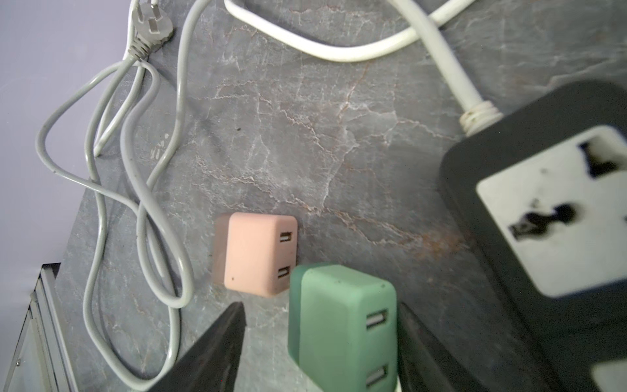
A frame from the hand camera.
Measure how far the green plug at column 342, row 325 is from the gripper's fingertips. around 0.021 m
